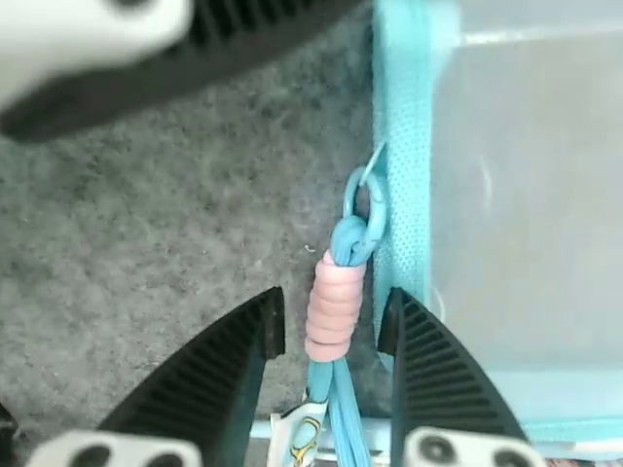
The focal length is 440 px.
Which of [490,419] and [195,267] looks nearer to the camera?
[490,419]

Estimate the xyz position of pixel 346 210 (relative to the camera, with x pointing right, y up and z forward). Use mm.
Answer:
(8, 7, 128)

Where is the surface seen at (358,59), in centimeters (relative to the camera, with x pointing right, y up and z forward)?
(1.0, 4.5, 11.3)

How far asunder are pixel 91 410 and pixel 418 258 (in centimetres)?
12.8

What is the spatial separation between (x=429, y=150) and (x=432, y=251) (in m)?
0.033

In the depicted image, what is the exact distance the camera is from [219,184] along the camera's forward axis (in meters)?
0.125

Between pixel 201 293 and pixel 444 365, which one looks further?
pixel 201 293

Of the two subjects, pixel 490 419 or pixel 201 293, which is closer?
pixel 490 419

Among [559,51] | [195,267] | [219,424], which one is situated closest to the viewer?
[219,424]

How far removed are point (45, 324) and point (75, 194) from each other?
0.049 m

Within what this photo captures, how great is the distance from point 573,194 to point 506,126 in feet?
0.097

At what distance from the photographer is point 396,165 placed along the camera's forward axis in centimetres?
11.7

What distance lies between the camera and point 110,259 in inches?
5.29

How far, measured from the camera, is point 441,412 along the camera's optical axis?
87 mm

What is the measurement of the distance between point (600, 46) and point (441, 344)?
0.281ft

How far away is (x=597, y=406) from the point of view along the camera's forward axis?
15.8cm

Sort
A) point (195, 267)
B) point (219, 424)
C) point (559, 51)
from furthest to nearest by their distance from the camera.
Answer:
point (195, 267), point (559, 51), point (219, 424)

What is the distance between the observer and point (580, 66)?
0.113 m

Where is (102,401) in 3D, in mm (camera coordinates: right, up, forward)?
(-77, -60, 157)

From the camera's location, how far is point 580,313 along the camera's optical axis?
143 millimetres

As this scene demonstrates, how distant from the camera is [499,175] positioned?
125 millimetres

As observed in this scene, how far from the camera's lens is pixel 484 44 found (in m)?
0.111

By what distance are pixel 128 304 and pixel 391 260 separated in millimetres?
84
